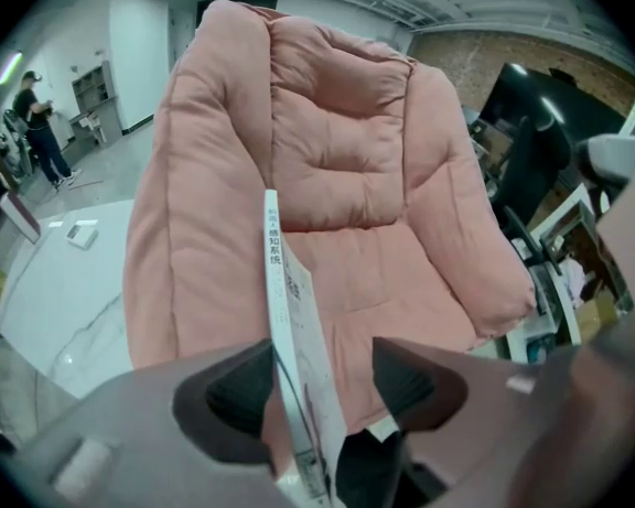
The spot at pixel x=286, y=142 is how far from the camera? Give it in centimeters. Number only.
Answer:
28.2
Who's farther from the camera here, the spot at pixel x=431, y=289 or the spot at pixel x=395, y=179?
Answer:
spot at pixel x=395, y=179
The spot at pixel x=395, y=179 is how far from the spot at pixel x=404, y=310? Give it in centimeters. Number only.
Answer:
32.2
how far away is the spot at pixel x=404, y=310 from the camera in this shot
Give it in centimeters. Number only.
Answer:
29.3
How far does the camera sit from the spot at pixel x=398, y=163? Give it in centimeters. Number only.
Answer:
38.1
distance camera the spot at pixel x=325, y=249
Give it in centimeters. Number only.
Answer:
34.8
